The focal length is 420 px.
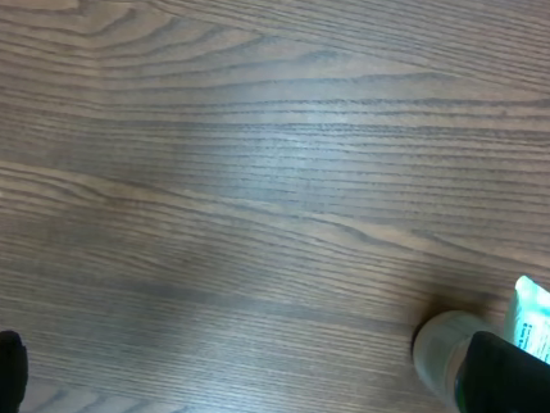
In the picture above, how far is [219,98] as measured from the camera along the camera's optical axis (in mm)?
299

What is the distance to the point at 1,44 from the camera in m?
0.27

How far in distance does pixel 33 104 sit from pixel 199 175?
0.13 metres

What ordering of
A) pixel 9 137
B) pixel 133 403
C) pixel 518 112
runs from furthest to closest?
pixel 518 112 > pixel 133 403 > pixel 9 137

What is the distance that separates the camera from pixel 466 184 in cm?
33.2

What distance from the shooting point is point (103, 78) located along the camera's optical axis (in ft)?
0.94

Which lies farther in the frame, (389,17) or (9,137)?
(389,17)

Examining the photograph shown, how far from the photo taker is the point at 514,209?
0.34 m

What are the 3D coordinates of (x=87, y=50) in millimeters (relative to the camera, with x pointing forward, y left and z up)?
(282, 132, 110)

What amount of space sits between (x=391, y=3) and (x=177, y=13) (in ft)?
0.51

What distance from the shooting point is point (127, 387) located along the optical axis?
30.6 centimetres

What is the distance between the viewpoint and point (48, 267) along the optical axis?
29.0 cm

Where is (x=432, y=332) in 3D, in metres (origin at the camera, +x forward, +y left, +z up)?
(0.322, -0.117, -0.095)

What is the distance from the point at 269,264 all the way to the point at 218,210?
5.6 centimetres

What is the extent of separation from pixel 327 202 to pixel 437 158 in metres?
0.09

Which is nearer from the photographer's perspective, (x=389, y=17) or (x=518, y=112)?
(x=389, y=17)

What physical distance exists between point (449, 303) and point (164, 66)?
282 millimetres

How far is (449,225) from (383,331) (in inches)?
3.80

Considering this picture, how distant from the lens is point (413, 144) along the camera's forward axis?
1.061ft

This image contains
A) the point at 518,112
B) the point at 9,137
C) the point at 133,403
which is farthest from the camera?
the point at 518,112

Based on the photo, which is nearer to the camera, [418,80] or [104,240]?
[104,240]

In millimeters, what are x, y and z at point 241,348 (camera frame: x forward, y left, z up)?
(316, 26, -108)

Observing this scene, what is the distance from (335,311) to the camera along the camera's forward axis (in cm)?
32.5
